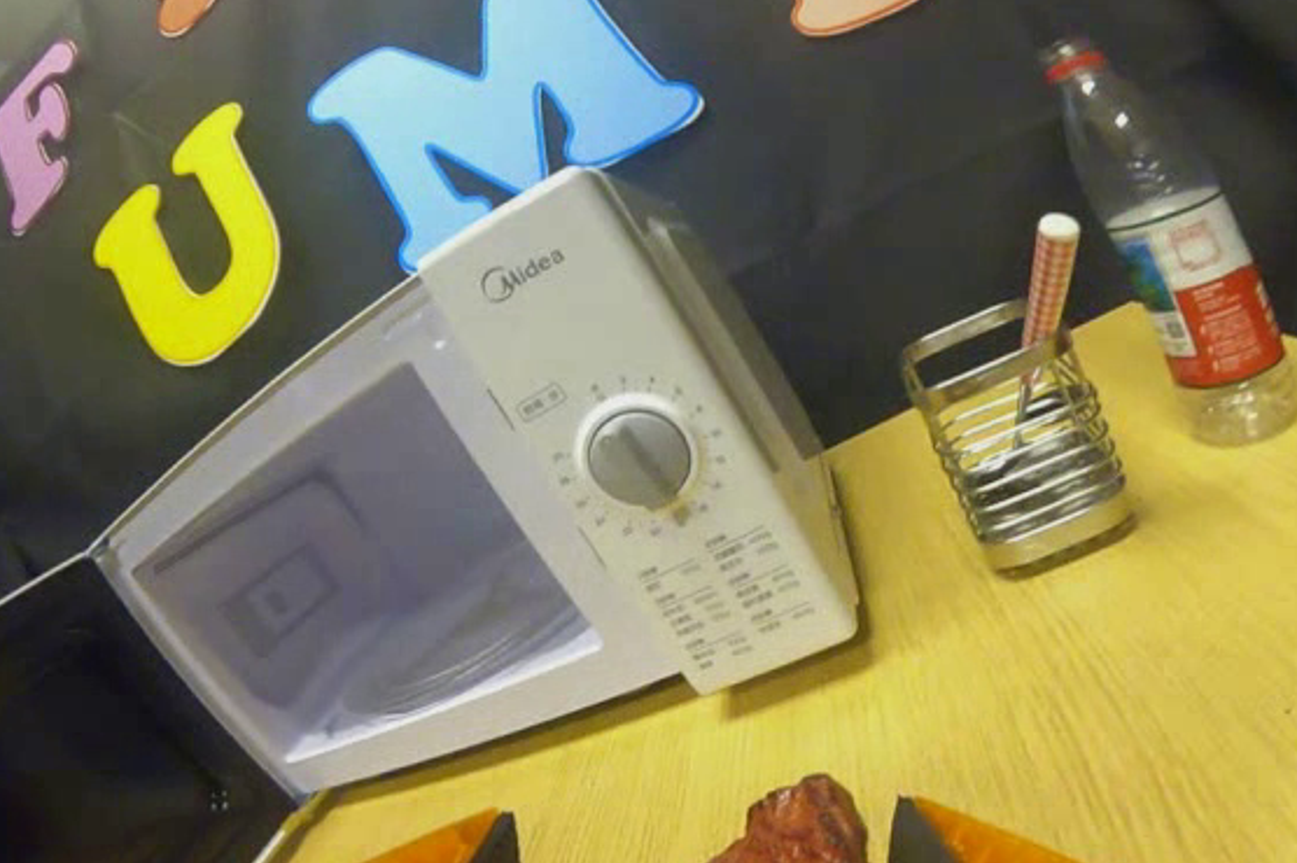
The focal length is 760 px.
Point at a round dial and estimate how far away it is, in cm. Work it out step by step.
Position in the image: (642, 458)
Edge pixels: (582, 434), (690, 470)
Apparent size = √((690 − 582)² + (470 − 434)²) = 114 px
Physical size ≈ 4.2 cm
Distance from the camera = focal length × physical size / apparent size = 760 × 4.2 / 114 = 28.0 cm
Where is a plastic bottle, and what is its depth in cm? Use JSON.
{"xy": [1151, 183], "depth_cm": 25.6}
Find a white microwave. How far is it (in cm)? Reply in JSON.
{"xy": [558, 416], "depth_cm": 27.4}
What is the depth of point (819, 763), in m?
0.26
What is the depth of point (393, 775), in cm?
40.9
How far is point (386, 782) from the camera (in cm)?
40.4
